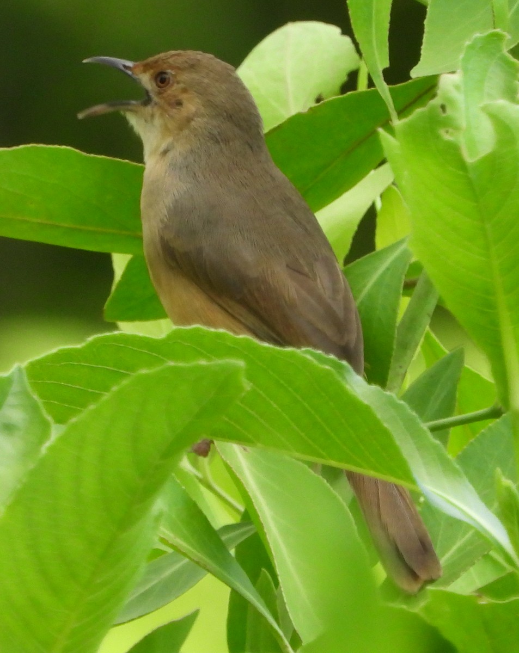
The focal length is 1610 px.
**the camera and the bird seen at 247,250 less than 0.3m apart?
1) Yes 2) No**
2

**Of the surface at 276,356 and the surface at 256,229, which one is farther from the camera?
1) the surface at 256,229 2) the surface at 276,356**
1

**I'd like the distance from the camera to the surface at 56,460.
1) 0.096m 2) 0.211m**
2

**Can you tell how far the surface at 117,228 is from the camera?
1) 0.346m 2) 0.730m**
1

